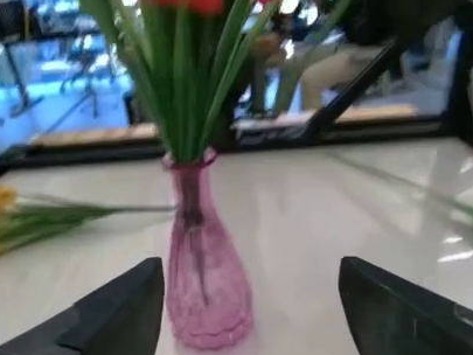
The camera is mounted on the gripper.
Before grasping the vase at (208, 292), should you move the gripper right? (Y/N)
N
